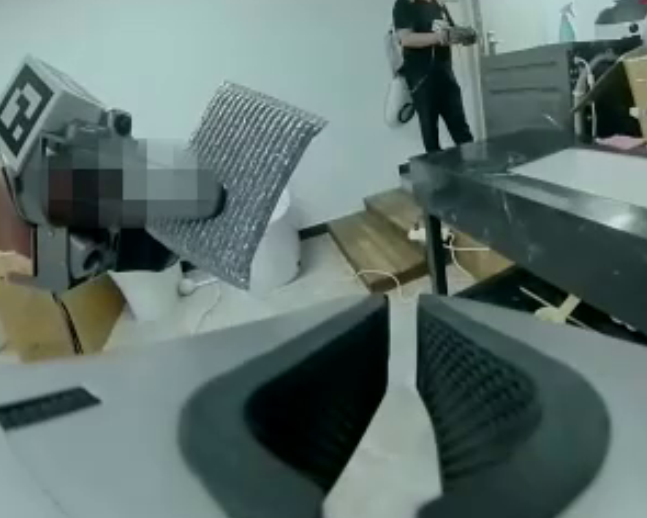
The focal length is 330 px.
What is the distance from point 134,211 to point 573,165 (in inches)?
30.73

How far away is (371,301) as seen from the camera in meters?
0.113

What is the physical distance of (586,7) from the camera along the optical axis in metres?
2.188

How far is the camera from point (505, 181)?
23.06 inches

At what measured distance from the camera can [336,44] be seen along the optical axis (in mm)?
2080

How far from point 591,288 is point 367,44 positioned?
236.8 cm

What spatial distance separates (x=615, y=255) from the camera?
35.8cm

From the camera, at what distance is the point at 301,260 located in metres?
2.366

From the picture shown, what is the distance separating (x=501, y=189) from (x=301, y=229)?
211.8 centimetres

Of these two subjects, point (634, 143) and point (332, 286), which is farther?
point (332, 286)

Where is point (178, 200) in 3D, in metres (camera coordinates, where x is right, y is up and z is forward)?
(-0.093, 0.032, 0.210)

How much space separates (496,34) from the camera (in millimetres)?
2226

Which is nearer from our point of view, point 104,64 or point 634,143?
point 634,143

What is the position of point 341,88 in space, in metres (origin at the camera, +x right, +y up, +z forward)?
(0.091, 1.233, 2.226)

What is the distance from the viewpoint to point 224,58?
199.8 centimetres

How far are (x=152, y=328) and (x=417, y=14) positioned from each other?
101.25 inches

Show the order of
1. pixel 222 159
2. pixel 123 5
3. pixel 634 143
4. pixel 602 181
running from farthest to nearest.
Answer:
pixel 123 5 > pixel 634 143 > pixel 602 181 > pixel 222 159

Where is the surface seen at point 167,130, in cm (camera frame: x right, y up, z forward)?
(-110.6, 80.1, 214.3)

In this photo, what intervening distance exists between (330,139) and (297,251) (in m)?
0.864

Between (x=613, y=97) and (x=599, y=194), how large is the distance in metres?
0.777

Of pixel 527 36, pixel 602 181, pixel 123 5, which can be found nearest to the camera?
pixel 602 181

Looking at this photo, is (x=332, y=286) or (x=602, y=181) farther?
(x=332, y=286)

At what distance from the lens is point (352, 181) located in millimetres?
2546
